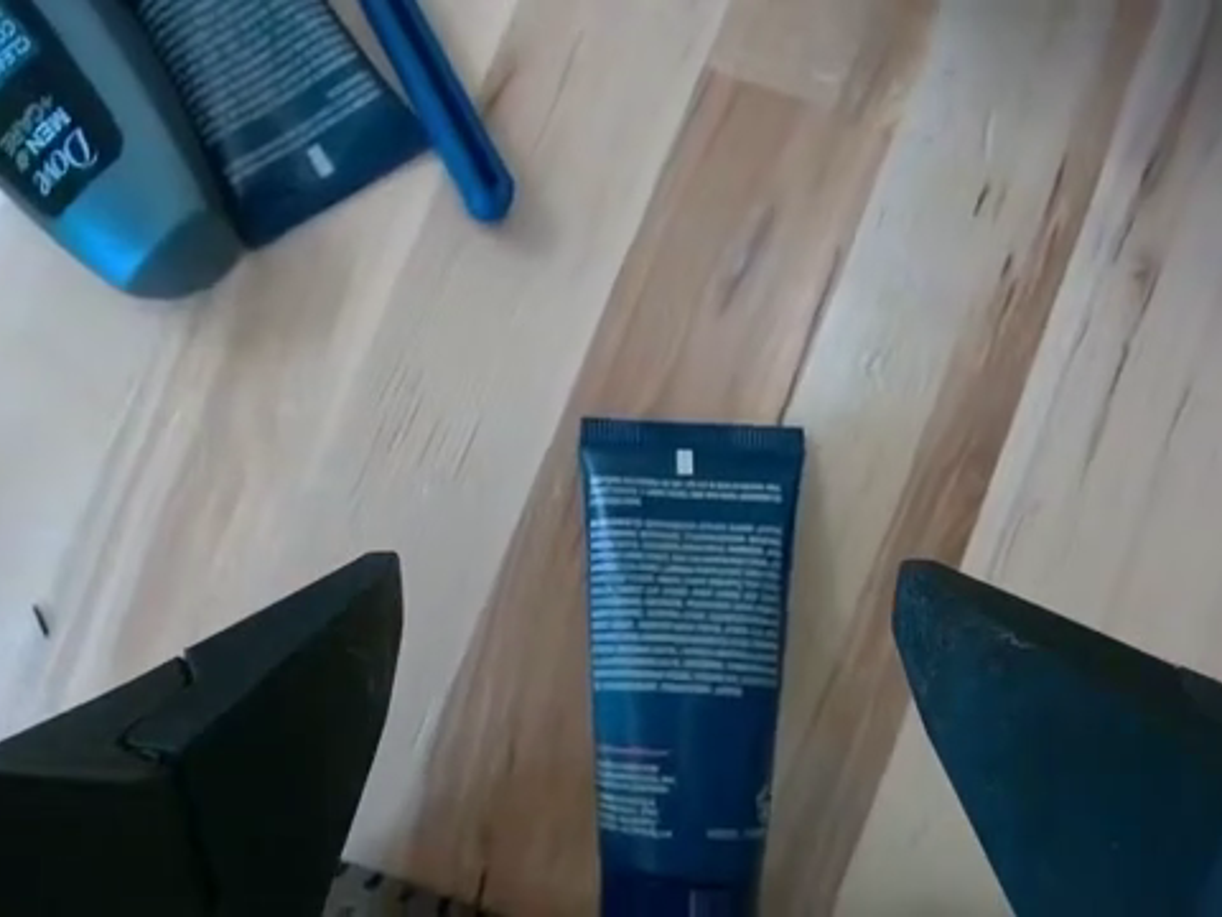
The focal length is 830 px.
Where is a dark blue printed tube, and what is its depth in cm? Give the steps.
Position in the image: (686, 482)
Edges: (591, 667), (780, 667)
Size in pixels = 780 - 591 = 189 px
Physical size ≈ 3.5 cm
Depth = focal length * physical size / size in pixels = 830 * 3.5 / 189 = 15.4 cm
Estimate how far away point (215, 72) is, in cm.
16.9
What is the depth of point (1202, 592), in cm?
16.7
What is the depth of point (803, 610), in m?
0.169
